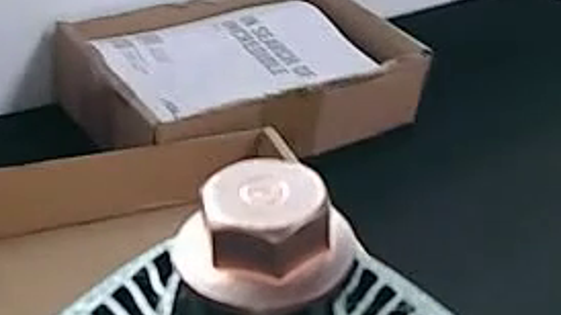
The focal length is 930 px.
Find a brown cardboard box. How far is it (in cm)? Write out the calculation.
Location: (322, 117)
Edge pixels: (55, 93), (427, 54)
Apparent size = √((427 − 55)² + (93 − 54)²) = 374 px
Physical size ≈ 21.7 cm
Distance from the camera = focal length × physical size / apparent size = 930 × 21.7 / 374 = 54.0 cm
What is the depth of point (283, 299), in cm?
10.4
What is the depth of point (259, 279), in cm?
10.5
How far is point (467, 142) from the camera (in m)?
0.58
